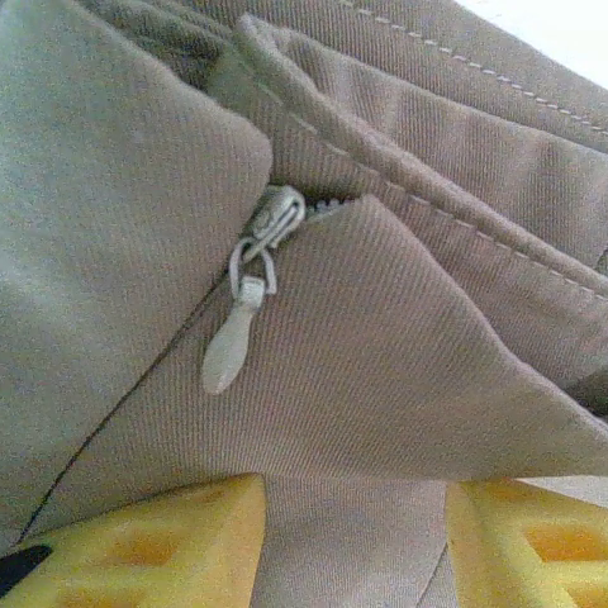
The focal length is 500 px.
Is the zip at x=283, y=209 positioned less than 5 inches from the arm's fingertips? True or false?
True.

